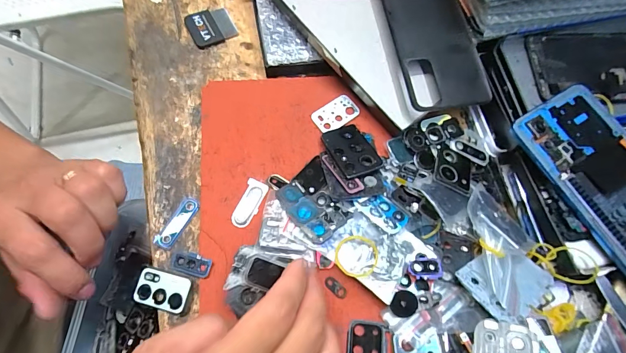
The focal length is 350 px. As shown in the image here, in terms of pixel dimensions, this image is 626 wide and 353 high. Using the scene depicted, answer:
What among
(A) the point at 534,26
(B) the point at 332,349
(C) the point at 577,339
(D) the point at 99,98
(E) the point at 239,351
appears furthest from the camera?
(D) the point at 99,98

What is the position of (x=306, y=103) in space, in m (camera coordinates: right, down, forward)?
(-0.006, -0.062, 0.297)

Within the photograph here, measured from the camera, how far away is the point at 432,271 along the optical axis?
0.234 meters

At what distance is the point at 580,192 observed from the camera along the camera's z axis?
0.240m

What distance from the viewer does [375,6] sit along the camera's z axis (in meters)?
0.306

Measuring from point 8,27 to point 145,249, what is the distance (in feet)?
2.104

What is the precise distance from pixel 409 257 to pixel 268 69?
7.45 inches

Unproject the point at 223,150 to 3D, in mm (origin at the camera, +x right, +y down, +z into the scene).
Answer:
(-71, -21, 276)

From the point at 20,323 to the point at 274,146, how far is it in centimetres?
24.4

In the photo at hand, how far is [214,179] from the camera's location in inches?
10.51

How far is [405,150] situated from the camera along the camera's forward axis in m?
0.278

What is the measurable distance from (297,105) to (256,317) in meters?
0.177

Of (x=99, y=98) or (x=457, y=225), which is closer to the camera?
(x=457, y=225)

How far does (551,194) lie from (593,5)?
168mm

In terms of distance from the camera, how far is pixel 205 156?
27.3 centimetres

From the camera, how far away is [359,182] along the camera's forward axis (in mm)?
251

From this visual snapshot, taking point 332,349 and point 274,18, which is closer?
point 332,349

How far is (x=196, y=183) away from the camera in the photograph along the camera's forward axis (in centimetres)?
27.2

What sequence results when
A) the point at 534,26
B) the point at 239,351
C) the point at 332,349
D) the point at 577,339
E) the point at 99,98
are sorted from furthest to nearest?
1. the point at 99,98
2. the point at 534,26
3. the point at 577,339
4. the point at 332,349
5. the point at 239,351

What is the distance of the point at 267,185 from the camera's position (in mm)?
269

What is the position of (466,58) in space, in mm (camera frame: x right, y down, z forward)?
(128, -98, 289)

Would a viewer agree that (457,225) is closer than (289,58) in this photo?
Yes

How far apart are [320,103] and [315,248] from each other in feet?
0.420
